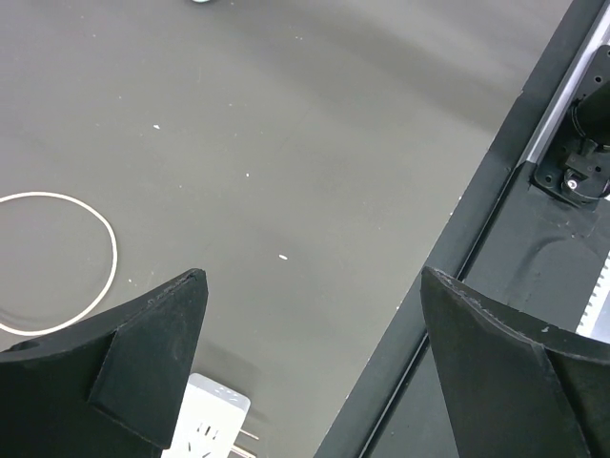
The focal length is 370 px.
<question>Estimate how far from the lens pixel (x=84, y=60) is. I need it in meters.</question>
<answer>0.390</answer>
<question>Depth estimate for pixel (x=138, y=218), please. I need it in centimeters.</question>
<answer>35.7</answer>
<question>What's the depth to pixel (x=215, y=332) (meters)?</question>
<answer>0.338</answer>
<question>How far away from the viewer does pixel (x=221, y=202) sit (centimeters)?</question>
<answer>36.5</answer>
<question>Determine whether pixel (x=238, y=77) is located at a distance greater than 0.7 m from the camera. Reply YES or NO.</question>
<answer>NO</answer>
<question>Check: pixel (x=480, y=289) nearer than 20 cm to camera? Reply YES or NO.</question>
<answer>NO</answer>
